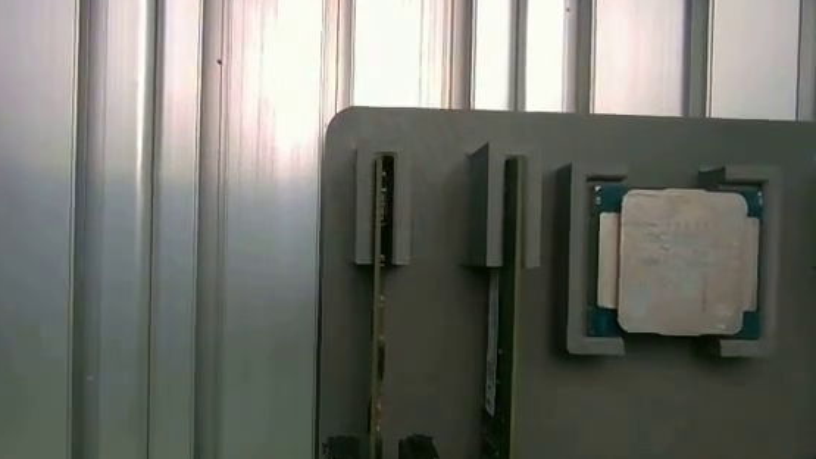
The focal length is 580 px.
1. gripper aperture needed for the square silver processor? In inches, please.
Approximately 1.5 inches
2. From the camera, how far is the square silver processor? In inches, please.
Approximately 6.7 inches
